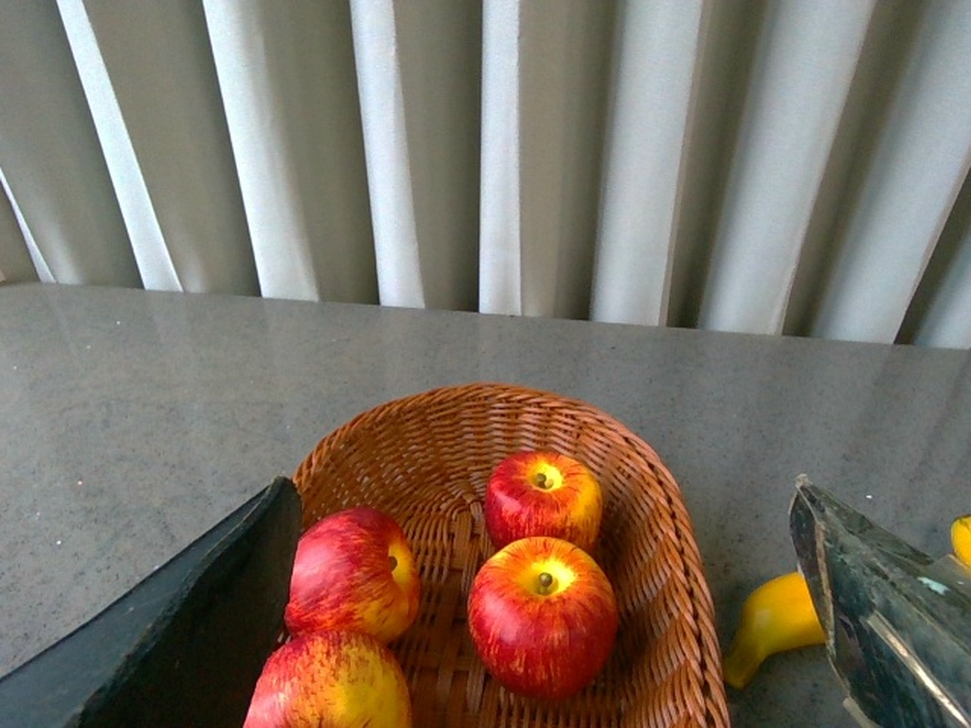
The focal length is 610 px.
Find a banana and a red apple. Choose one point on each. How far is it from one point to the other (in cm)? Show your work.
Banana: pixel (780, 621), depth ~ 33.1 cm
Red apple: pixel (540, 493), depth ~ 33.4 cm
Difference across the image ~ 15.0 cm
Depth difference = 33.4 - 33.1 = 0.3 cm
Distance = sqrt(difference across the image**2 + depth difference**2) = sqrt(15.0**2 + 0.3**2) = 15.0 cm
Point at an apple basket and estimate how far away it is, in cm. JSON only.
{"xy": [416, 458], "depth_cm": 43.5}
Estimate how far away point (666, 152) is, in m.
0.58
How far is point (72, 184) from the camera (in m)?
0.71
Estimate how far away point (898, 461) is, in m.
0.49
